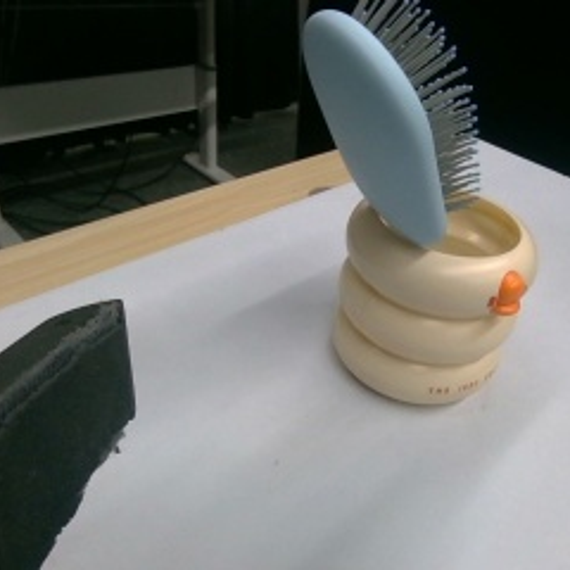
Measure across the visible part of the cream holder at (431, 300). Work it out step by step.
Physical size ≈ 9.2 cm
Edges: (341, 287), (518, 309)
Apparent size = √((518 − 341)² + (309 − 287)²) = 178 px
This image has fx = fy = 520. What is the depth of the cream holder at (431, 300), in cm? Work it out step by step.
Depth = focal length × physical size / apparent size = 520 × 9.2 / 178 = 26.9 cm
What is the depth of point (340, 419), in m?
0.282
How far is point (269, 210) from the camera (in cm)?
49.3
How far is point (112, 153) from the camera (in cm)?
195.4
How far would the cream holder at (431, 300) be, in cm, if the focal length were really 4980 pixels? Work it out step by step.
Depth = focal length × physical size / apparent size = 4980 × 9.2 / 178 = 257.4 cm
